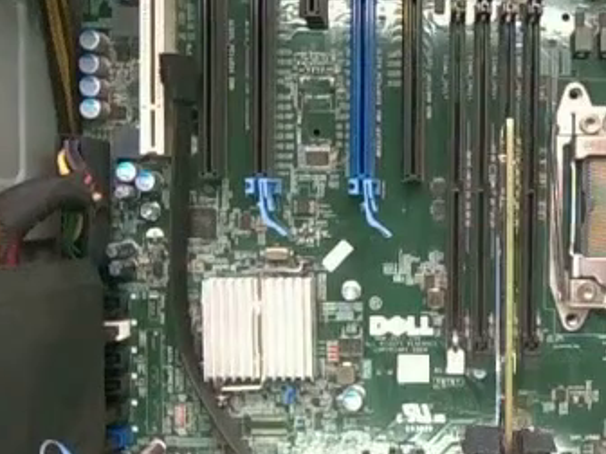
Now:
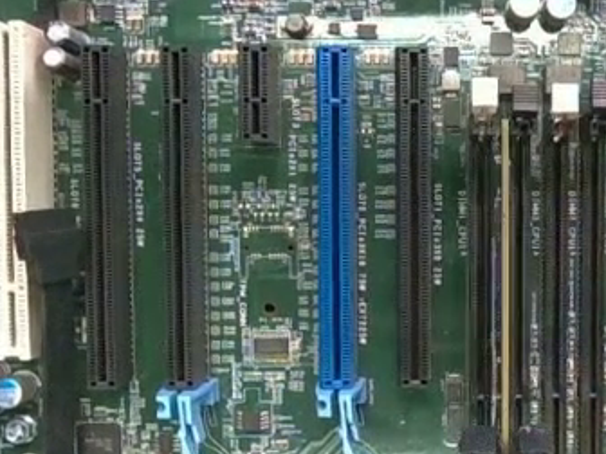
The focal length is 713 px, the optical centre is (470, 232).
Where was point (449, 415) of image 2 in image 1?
[436, 206]
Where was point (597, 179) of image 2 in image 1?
[534, 46]
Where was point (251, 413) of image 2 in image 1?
[303, 202]
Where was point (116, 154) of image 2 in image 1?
[219, 24]
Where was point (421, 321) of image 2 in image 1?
[417, 139]
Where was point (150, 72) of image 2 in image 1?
out of view
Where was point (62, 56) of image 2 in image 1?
out of view
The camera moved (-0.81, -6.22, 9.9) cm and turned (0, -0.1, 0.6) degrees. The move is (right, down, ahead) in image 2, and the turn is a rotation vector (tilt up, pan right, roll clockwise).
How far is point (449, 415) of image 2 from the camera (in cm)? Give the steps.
In image 1: (436, 206)
Lens distortion: small
Corrected for the turn = (436, 206) rotated by (0, 0.1, -0.6) degrees = (437, 206)
Disparity in y = 206 - 415 = -209 px
Pixels from centre = 206 - 232 = -26 px
Depth = (focal length × move down - pixels from centre × move ahead) / disparity = (713 × (-6.22) - (-26) × 9.9) / (-209) = (-4434.86 - (-257.4)) / (-209) = -4177.46 / (-209) = 20.0 cm
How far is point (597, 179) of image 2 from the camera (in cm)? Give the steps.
In image 1: (534, 46)
Lens distortion: small
Corrected for the turn = (534, 46) rotated by (0, 0.1, -0.6) degrees = (533, 45)
Disparity in y = 45 - 179 = -134 px
Pixels from centre = 45 - 232 = -187 px
Depth = (focal length × move down - pixels from centre × move ahead) / disparity = (713 × (-6.22) - (-187) × 9.9) / (-134) = (-4434.86 - (-1851.3)) / (-134) = -2583.56 / (-134) = 19.3 cm
